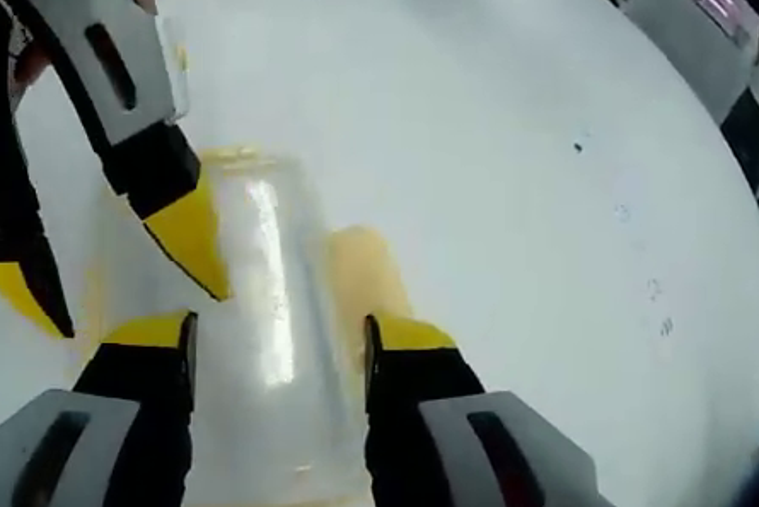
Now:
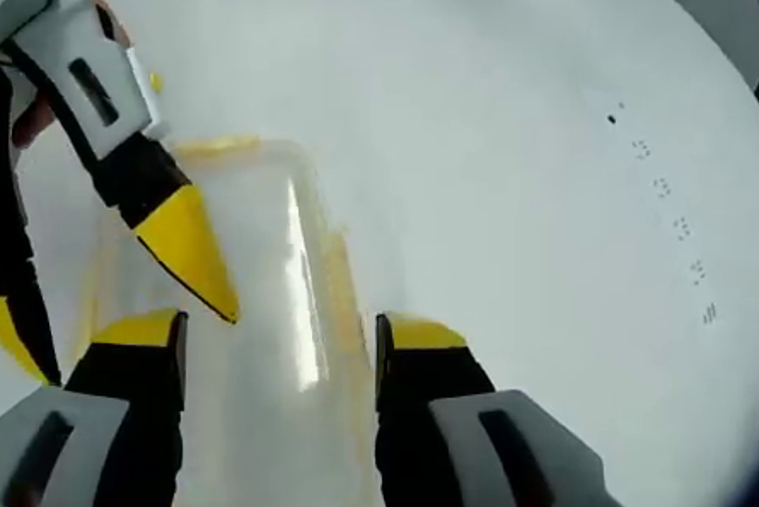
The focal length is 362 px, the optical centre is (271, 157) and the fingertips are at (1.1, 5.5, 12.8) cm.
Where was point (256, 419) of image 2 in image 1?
[248, 415]
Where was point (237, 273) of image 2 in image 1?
[231, 275]
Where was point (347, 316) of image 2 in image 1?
[336, 317]
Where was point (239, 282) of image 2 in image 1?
[232, 283]
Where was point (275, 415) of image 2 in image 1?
[265, 410]
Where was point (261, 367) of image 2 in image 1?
[254, 364]
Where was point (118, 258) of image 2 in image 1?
[124, 253]
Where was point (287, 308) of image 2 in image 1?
[279, 309]
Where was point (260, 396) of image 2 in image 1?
[251, 391]
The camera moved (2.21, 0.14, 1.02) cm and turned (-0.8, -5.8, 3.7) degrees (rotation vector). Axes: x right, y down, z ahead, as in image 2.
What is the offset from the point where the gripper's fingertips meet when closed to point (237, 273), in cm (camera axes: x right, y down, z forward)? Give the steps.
Match in image 1: (231, 275)
Lens distortion: small
Without the rotation = (231, 275) rotated by (0.8, 5.8, -3.7) degrees = (275, 270)
Parallax in x = 275 - 237 = 38 px
Pixels from centre = 275 - 271 = 4 px
Depth = (focal length × move right - pixels from centre × move ahead) / parallax = (362 × 2.21 - 4 × 1.02) / 38 = (800.02 - 4.08) / 38 = 795.94 / 38 = 20.9 cm
Right of the camera ≈ -2.0 cm
Down from the camera ≈ 7.0 cm
From the fingertips = (right, down, depth) - fingertips = (-2.0, 7.0, 20.9) - (1.1, 5.5, 12.8) = (-3.1, 1.5, 8.1) cm
Between the fingers? no
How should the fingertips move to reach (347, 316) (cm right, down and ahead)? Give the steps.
Match in image 1: (336, 317)
Lens distortion: large, but it mostly cancels out here
Without the rotation = (336, 317) rotated by (0.8, 5.8, -3.7) degrees = (384, 309)
Parallax in x = 384 - 347 = 37 px
Pixels from centre = 384 - 271 = 113 px
Depth = (focal length × move right - pixels from centre × move ahead) / parallax = (362 × 2.21 - 113 × 1.02) / 37 = (800.02 - 115.26) / 37 = 684.76 / 37 = 18.5 cm
Right of the camera ≈ 4.2 cm
Down from the camera ≈ 8.9 cm
From the fingertips = (right, down, depth) - fingertips = (4.2, 8.9, 18.5) - (1.1, 5.5, 12.8) = (3.1, 3.4, 5.7) cm
Between the fingers? no
